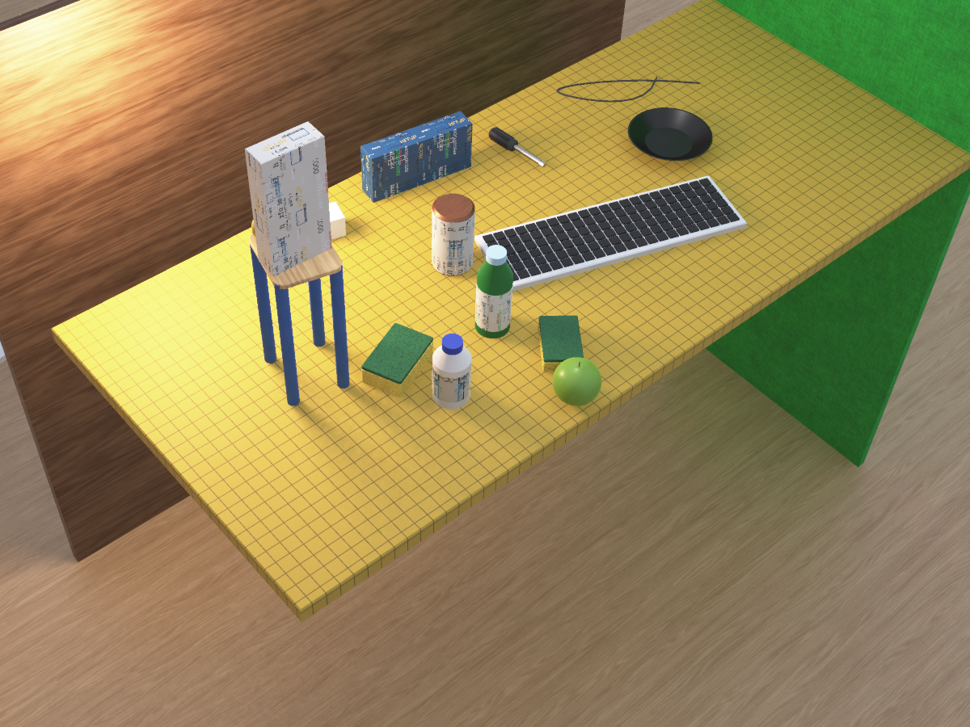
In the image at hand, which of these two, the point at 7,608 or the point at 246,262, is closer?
the point at 246,262

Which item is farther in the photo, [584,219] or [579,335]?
[584,219]

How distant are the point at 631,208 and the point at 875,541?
110.5 centimetres

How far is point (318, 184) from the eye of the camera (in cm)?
172.6

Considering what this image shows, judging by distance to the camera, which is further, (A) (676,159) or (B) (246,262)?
(A) (676,159)

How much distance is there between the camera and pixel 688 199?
2.26 metres

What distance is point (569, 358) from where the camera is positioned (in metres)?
2.00

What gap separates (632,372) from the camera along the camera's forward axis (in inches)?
79.47

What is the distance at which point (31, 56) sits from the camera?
2.01 metres

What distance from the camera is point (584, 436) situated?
121.32 inches

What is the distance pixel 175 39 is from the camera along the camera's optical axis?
7.128ft

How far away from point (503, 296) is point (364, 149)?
393 mm

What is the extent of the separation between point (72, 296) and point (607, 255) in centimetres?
93.6

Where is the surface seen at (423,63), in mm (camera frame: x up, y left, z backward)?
(580, 118, -2611)

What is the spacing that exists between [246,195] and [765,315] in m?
1.22

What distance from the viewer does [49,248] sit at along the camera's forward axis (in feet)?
7.40

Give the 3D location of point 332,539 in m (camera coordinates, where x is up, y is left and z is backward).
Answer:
(-0.235, 0.203, -1.799)
